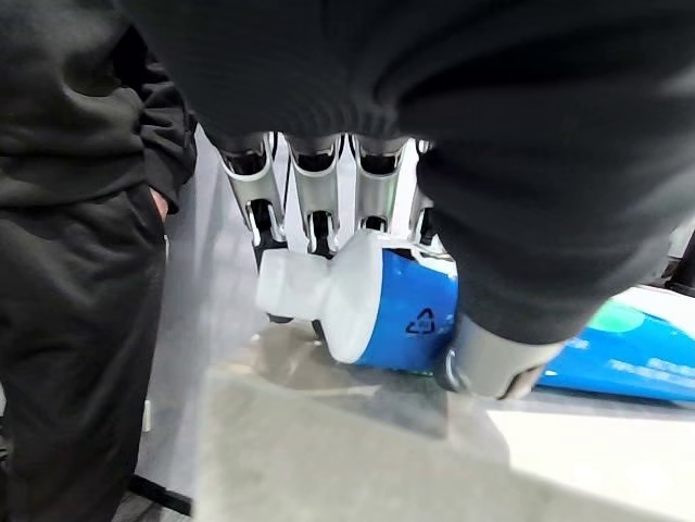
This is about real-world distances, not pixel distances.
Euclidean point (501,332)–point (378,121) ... 6.7 centimetres
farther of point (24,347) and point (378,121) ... point (24,347)
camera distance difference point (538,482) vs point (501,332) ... 2.7 centimetres
